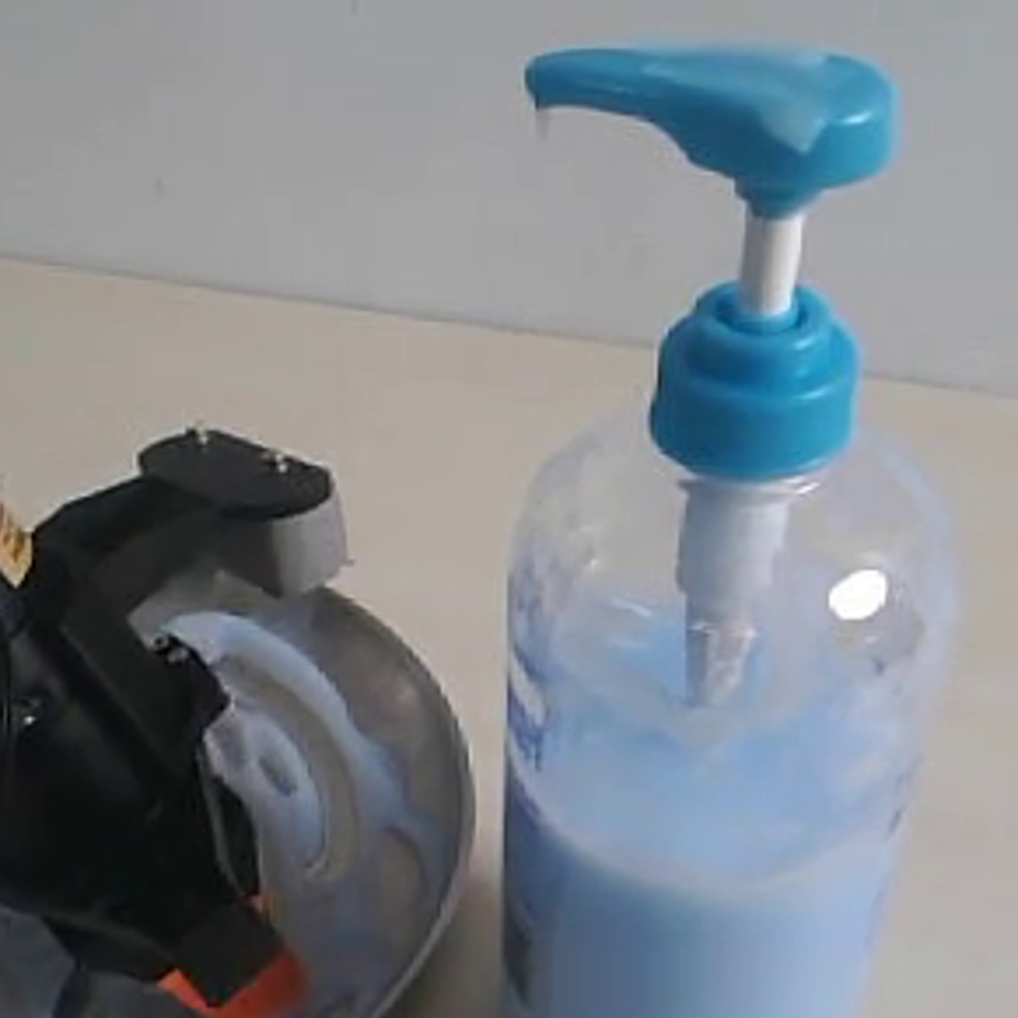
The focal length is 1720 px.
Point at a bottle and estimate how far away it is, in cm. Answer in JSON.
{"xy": [732, 571], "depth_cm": 31.7}
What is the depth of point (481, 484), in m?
0.632
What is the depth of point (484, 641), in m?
0.572
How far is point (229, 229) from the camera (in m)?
0.718
